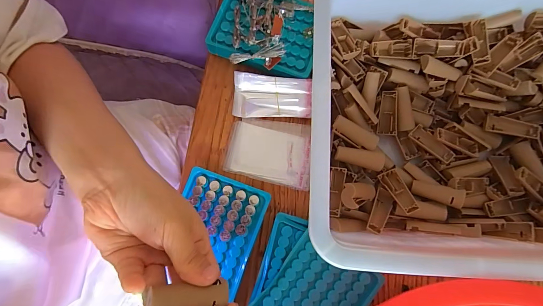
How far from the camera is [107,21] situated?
42.1cm

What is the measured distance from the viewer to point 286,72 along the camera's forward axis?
347 millimetres

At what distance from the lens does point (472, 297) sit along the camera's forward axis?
21.1 cm

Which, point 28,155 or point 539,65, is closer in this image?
point 28,155

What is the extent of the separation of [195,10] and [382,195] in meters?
0.340

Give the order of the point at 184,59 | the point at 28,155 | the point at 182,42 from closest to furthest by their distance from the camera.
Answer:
the point at 28,155
the point at 182,42
the point at 184,59

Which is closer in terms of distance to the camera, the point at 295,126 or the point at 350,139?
the point at 350,139

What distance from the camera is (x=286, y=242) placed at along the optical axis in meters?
0.314

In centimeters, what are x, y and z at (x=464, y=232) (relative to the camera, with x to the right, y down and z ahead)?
(19.4, 8.0, 29.3)

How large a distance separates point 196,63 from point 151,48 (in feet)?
0.240

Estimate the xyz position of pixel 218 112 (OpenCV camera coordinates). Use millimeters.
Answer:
(-67, -51, 365)

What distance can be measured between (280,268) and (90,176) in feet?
0.649

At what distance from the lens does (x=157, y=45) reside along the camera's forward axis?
1.538ft

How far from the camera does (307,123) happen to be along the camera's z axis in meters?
0.354

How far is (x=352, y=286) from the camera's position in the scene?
11.85 inches

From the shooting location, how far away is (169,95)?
475 mm

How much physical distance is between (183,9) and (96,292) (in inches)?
14.07

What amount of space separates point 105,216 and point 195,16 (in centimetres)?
31.3

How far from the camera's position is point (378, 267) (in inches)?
8.53

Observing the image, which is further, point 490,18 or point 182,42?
point 182,42

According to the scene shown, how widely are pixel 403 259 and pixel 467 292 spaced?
0.162 ft

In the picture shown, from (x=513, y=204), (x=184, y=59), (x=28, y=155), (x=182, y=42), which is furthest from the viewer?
(x=184, y=59)

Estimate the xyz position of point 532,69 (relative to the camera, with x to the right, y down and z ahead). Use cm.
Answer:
(28.3, -9.1, 31.6)
